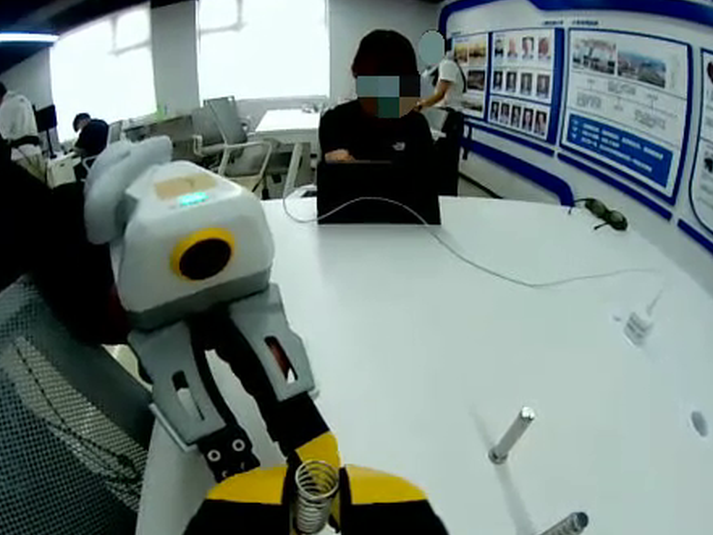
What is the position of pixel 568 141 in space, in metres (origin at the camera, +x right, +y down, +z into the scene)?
(1.755, -1.076, 2.275)

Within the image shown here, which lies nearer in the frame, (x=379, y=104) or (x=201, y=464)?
(x=201, y=464)

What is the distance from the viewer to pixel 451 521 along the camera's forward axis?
179 mm

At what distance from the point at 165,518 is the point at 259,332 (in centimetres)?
15.9

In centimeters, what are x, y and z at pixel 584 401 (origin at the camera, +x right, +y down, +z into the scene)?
(23.8, 12.6, 27.1)

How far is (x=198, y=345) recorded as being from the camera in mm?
154

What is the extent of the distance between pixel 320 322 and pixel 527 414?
0.231 metres

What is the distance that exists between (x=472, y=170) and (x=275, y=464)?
13.716 ft

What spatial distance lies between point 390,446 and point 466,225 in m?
0.497

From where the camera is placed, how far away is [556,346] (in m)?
0.343

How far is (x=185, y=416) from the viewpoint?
126 mm

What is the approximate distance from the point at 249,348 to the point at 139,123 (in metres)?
4.700

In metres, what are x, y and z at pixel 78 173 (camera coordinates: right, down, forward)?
(-2.908, -1.132, 2.655)

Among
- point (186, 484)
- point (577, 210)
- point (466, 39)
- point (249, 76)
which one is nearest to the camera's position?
point (186, 484)

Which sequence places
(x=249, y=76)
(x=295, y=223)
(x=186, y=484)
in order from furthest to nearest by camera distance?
(x=249, y=76) > (x=295, y=223) > (x=186, y=484)

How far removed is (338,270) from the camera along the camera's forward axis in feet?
1.506

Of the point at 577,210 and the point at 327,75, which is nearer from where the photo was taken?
the point at 577,210

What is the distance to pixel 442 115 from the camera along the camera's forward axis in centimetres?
223.3

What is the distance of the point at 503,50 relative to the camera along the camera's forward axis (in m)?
2.784

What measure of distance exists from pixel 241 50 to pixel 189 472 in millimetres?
4724

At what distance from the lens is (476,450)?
231 millimetres

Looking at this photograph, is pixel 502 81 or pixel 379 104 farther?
pixel 502 81

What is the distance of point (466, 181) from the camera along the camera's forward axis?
4070mm
